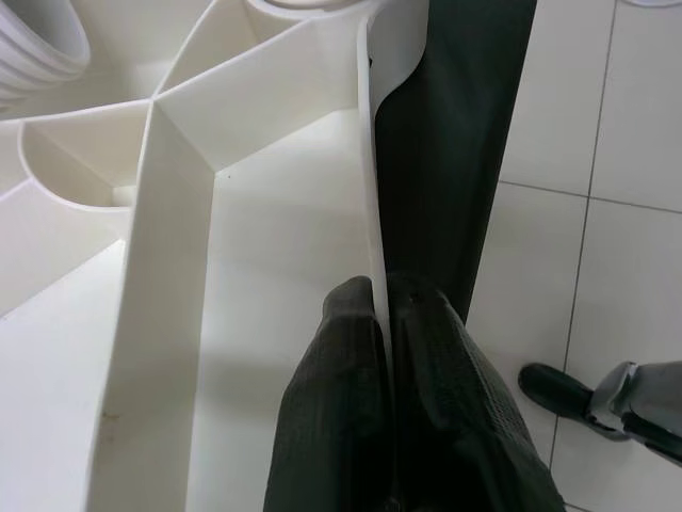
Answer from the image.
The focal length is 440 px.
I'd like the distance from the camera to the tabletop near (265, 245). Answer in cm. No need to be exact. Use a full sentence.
In camera coordinates, the tabletop near (265, 245) has a depth of 14 centimetres.
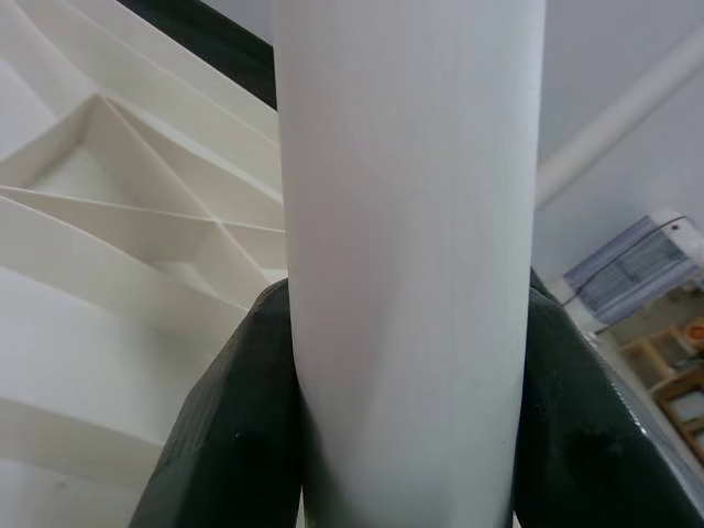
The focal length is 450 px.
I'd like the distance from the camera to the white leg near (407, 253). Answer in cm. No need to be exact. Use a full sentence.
In camera coordinates, the white leg near (407, 253) has a depth of 5 centimetres.
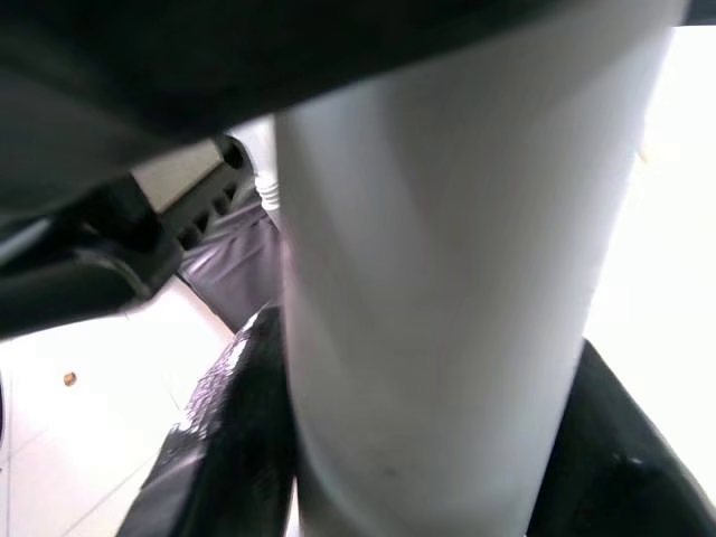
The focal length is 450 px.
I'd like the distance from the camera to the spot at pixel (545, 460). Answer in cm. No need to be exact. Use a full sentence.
In camera coordinates, the spot at pixel (545, 460) has a depth of 6 centimetres.
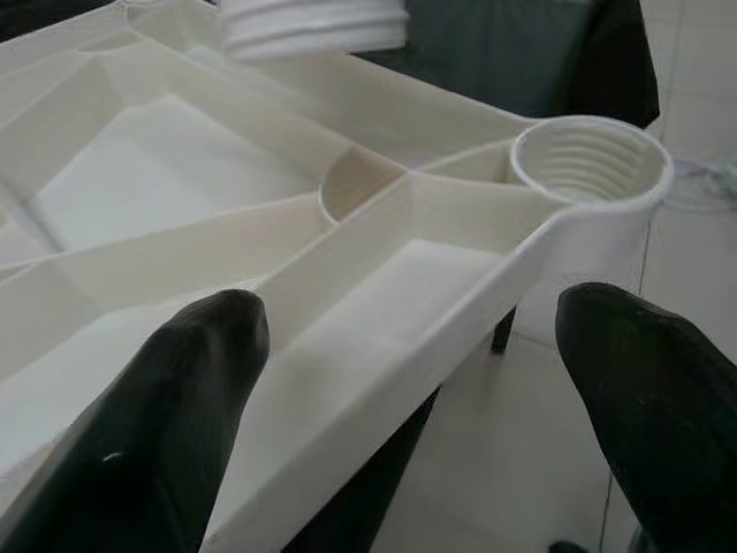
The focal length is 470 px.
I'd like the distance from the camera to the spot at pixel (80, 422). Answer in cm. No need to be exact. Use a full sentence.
In camera coordinates, the spot at pixel (80, 422) has a depth of 6 centimetres.
